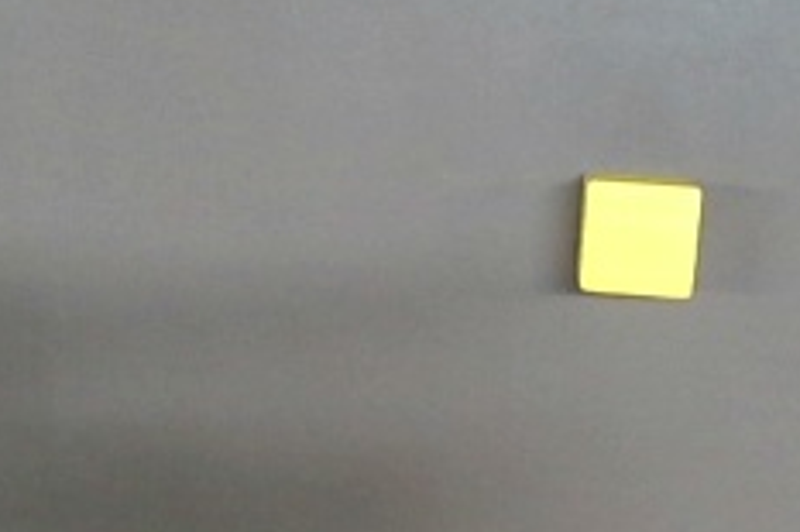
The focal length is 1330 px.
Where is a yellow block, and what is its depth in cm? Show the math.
Position in the image: (636, 221)
Edges: (580, 234), (697, 241)
Span in pixels = √((697 - 580)² + (241 - 234)²) = 117 px
Actual span ≈ 5.1 cm
Depth = focal length · actual span / span in pixels = 1330 · 5.1 / 117 = 58.0 cm
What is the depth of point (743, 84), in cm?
61.0
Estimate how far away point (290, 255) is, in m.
0.628
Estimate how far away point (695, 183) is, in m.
0.619
